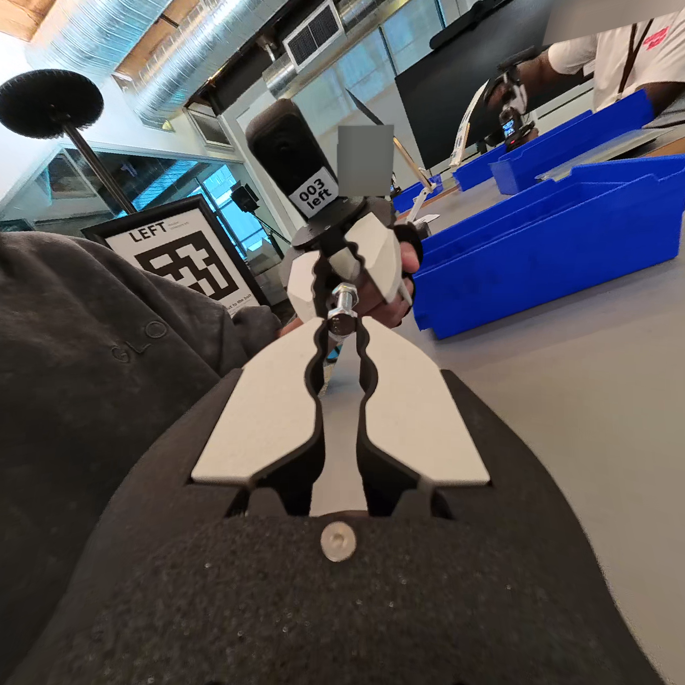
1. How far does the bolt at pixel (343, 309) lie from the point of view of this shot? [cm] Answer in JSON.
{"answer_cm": 13}
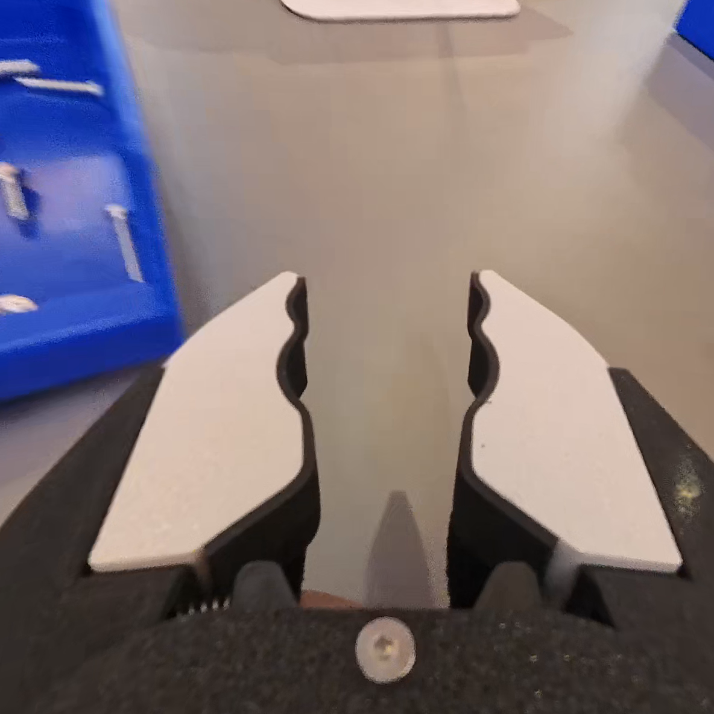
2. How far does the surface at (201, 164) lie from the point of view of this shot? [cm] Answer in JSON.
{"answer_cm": 27}
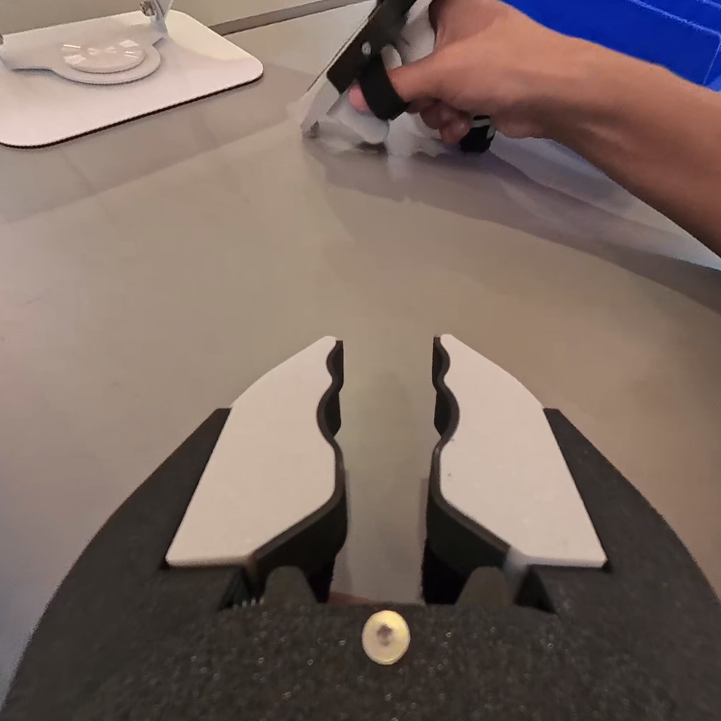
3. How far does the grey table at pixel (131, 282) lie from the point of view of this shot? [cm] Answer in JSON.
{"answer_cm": 24}
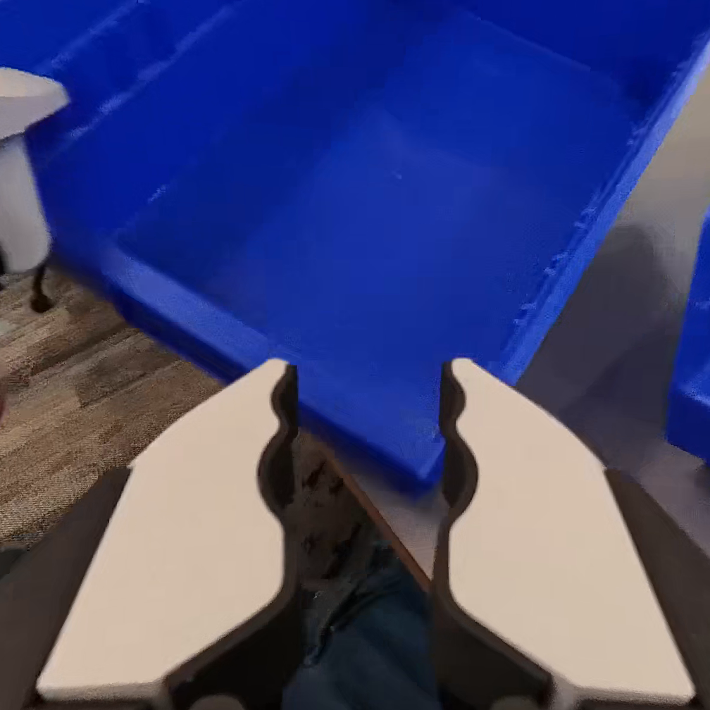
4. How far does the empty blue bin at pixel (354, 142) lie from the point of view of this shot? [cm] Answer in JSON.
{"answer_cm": 31}
